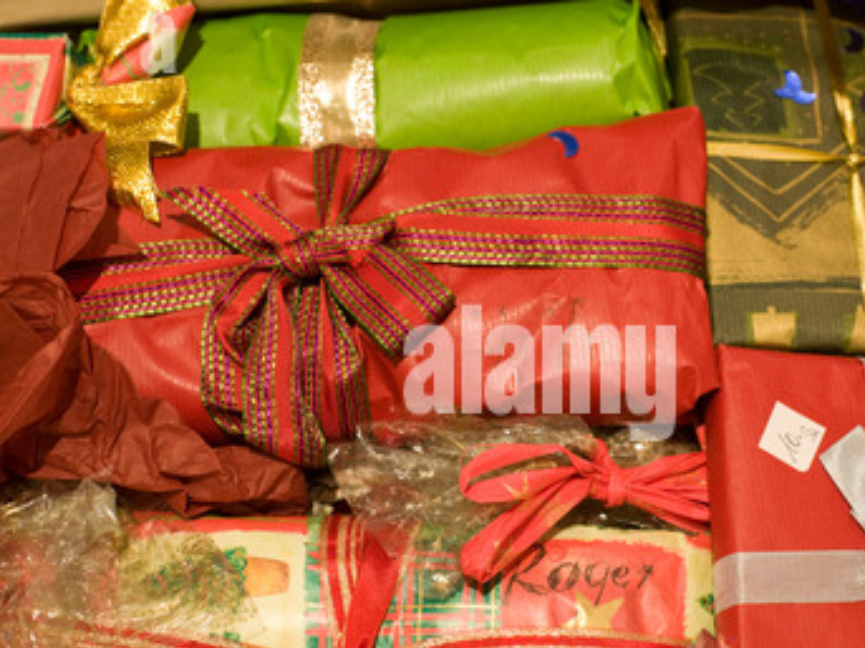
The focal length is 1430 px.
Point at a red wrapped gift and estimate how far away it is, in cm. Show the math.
Position in the image: (402, 260)
Opposite edges: (84, 306), (699, 266)
Size in the image = sqrt((699 - 84)^2 + (306 - 266)^2) = 616 px
Real size ≈ 25.8 cm
Depth = focal length * real size / size in the image = 1430 * 25.8 / 616 = 59.9 cm
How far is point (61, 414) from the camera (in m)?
0.581
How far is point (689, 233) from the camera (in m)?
0.606
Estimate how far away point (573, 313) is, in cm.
59.3
